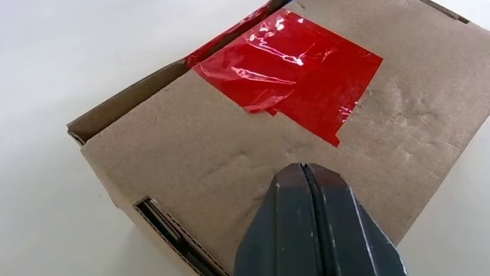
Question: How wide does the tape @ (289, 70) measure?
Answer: ~5.2 centimeters

